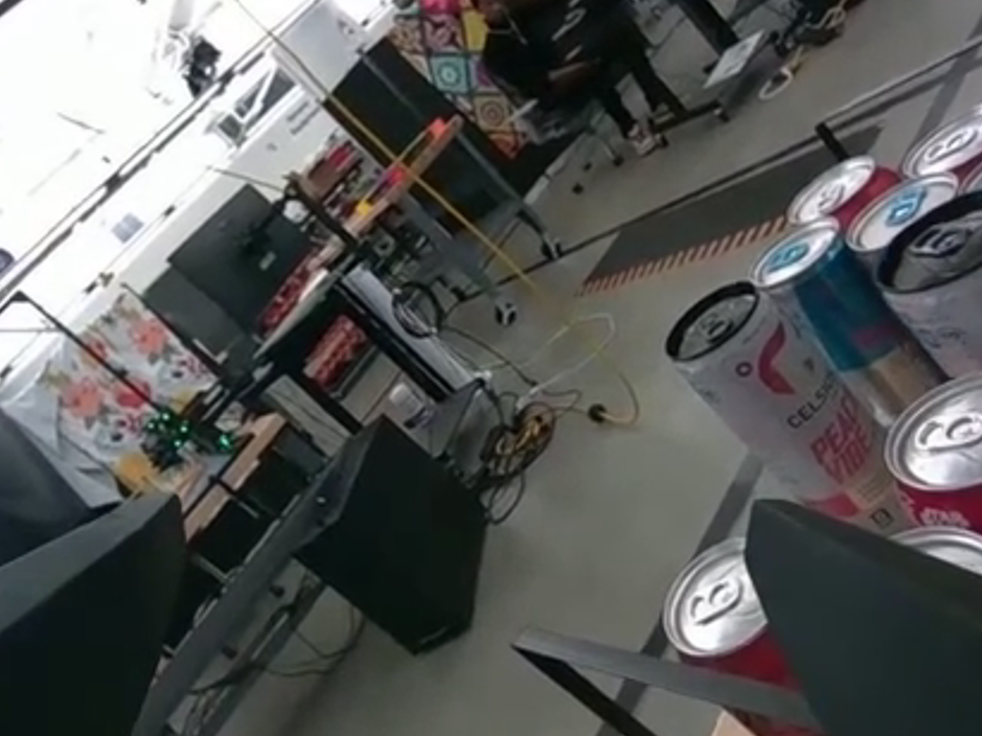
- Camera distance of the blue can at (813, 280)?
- 15.8 inches
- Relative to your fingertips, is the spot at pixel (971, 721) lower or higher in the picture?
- lower
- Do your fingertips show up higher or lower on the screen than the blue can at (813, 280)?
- lower
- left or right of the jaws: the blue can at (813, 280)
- right
